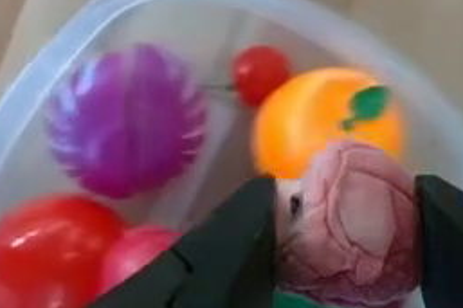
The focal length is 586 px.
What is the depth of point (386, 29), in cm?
23.8
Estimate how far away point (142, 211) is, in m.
0.223
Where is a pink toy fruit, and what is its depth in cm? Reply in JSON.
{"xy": [348, 224], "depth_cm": 9.6}
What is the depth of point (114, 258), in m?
0.185
